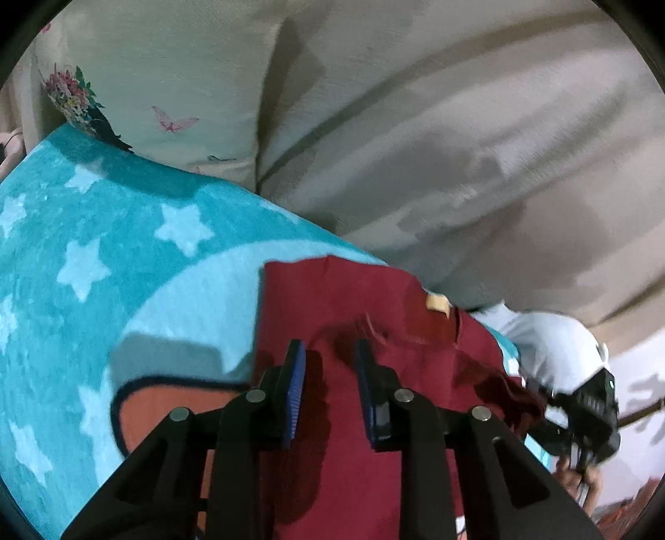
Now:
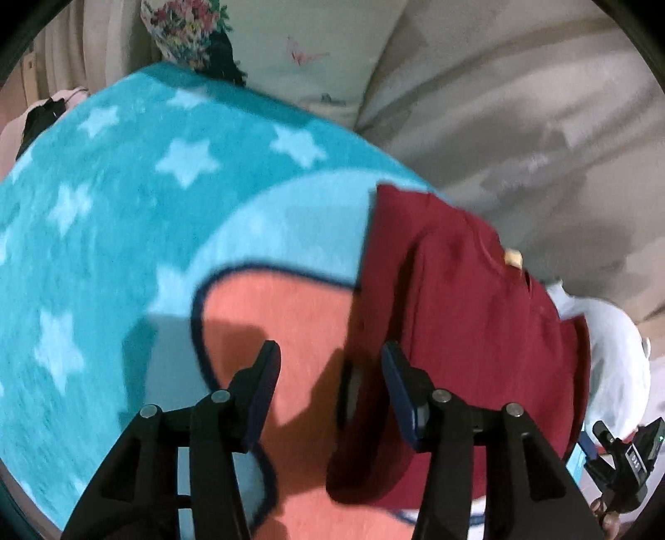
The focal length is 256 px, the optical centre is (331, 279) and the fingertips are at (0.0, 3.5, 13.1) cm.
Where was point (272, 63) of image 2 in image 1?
[148, 134]
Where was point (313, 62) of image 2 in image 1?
[186, 129]
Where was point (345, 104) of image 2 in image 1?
[236, 160]
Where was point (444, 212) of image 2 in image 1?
[349, 272]
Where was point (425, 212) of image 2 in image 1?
[324, 280]
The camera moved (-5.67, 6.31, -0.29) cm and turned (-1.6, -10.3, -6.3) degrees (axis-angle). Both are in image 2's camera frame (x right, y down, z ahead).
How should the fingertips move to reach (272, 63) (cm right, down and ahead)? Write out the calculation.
Same point in image 1: (148, 134)
Lens distortion: too large to triangulate
Estimated depth ≈ 17.7 cm
Right of the camera ≈ -5.8 cm
Down from the camera ≈ -20.9 cm
Offset = (right, down, depth) − fingertips = (-5.8, -20.9, 17.7) − (0.0, 3.5, 13.1) = (-5.8, -24.4, 4.6) cm
Between the fingers? no
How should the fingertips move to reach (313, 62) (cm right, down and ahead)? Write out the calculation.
Same point in image 1: (186, 129)
Lens distortion: too large to triangulate
Estimated depth ≈ 17.5 cm
Right of the camera ≈ -1.7 cm
Down from the camera ≈ -20.2 cm
Offset = (right, down, depth) − fingertips = (-1.7, -20.2, 17.5) − (0.0, 3.5, 13.1) = (-1.7, -23.7, 4.4) cm
Between the fingers? no
